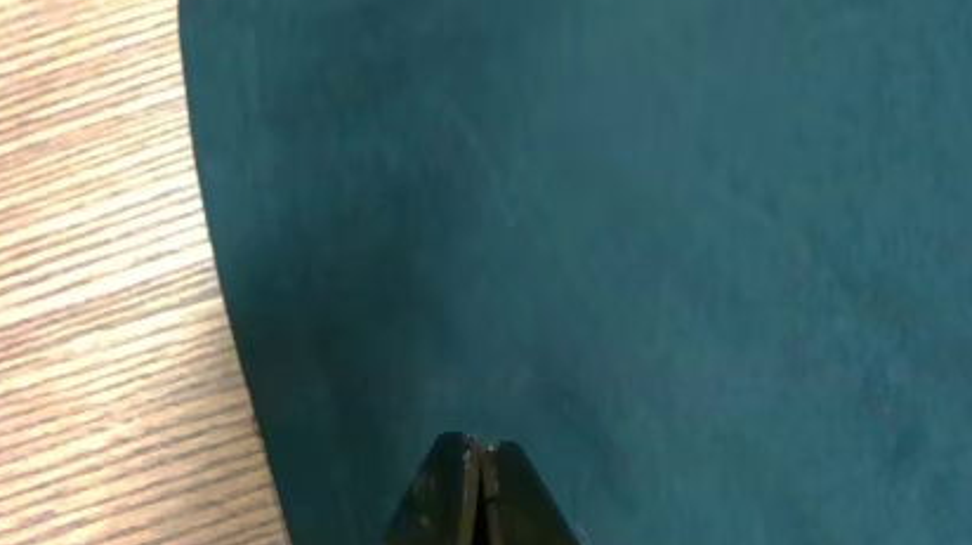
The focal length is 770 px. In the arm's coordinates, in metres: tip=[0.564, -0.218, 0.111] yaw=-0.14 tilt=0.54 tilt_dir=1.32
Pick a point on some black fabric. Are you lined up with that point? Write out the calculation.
Black fabric: at (720, 189)
Spot straight below the gripper: (452, 356)
Error right in the image ≈ 0.074 m
Error up in the image ≈ 0.046 m
Image right, in the arm's axes = (cos(yaw), sin(yaw)) = (cos(-0.14), sin(-0.14)) = (0.990, -0.140)
Image up, in the arm's axes = (-sin(yaw), cos(yaw)) = (0.140, 0.990)
Move = error right · image right + error up · image up = 0.074 · (0.990, -0.140) + 0.046 · (0.140, 0.990) = (0.080, 0.035) m
New position = tip + move = (0.564, -0.218) + (0.080, 0.035) = (0.644, -0.183) m
Length of the move = √(0.080² + 0.035²) = 0.087 m
Lined up (within 0.02 m)? 0.087 ≥ 0.02, so no
